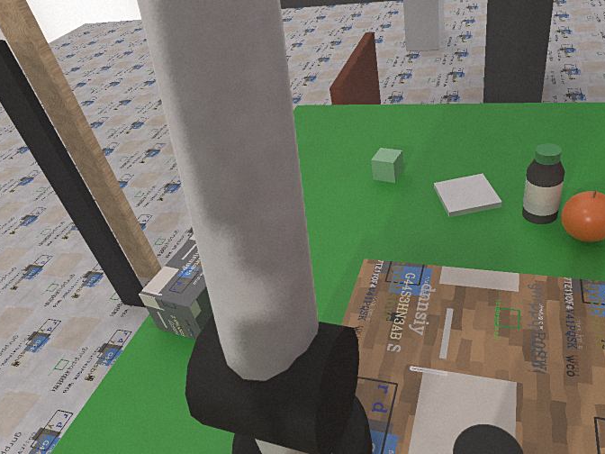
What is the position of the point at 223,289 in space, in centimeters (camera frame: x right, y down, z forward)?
(-4.9, 3.9, 31.6)

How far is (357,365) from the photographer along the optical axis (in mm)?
412

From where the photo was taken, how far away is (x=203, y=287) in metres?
0.580

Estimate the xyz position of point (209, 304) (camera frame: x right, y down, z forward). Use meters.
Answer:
(-0.109, 0.090, 0.591)

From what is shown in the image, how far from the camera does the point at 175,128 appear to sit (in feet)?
0.906

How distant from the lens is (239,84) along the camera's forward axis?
25.4 cm

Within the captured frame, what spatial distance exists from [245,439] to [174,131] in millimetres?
301

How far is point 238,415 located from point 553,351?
0.333 meters

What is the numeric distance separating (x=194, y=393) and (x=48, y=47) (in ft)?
4.860

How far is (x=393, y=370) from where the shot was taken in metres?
0.517

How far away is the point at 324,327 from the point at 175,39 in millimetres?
221

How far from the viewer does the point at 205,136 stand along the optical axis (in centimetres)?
26.7

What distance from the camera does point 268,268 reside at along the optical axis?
0.306 metres

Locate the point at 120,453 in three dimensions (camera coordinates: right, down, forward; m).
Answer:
(-0.181, 0.226, 0.509)

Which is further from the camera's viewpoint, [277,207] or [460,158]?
[460,158]

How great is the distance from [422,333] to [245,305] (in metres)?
0.293

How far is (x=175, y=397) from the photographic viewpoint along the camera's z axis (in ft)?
1.797

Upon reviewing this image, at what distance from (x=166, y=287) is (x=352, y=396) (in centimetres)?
28.1

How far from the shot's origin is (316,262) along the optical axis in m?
0.671
